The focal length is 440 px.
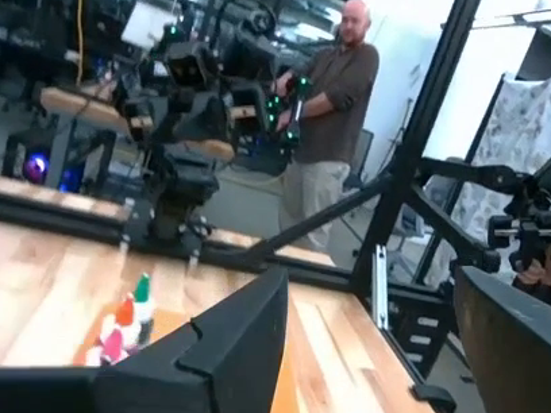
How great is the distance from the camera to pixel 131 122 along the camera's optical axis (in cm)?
59.0

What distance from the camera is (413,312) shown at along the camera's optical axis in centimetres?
86.3

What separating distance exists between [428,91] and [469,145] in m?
2.865

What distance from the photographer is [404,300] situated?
2.806ft

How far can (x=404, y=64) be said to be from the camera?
4154 millimetres

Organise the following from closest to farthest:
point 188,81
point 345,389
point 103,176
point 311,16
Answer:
point 345,389, point 188,81, point 103,176, point 311,16

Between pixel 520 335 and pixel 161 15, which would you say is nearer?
pixel 520 335

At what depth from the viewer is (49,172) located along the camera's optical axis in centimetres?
207.9

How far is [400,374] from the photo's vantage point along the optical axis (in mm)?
603

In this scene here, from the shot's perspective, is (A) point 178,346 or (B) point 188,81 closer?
(A) point 178,346

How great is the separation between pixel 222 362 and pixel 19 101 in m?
4.816

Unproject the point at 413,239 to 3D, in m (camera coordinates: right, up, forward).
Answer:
(1.196, -0.286, 3.650)

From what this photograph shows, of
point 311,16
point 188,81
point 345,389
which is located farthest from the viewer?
point 311,16

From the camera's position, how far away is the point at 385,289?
77.0 centimetres

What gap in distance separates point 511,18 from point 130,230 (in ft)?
12.311

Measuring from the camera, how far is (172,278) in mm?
683

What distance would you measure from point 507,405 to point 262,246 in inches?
28.03

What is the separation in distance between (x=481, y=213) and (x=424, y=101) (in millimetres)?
2476

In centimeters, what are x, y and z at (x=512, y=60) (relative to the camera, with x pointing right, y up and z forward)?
(194.7, 121.0, 337.3)

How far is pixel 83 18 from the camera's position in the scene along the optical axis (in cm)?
390.3

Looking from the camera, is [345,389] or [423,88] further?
[423,88]

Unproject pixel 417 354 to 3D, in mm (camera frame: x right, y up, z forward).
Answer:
(299, -311, 881)

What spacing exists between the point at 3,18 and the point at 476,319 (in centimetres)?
465.8
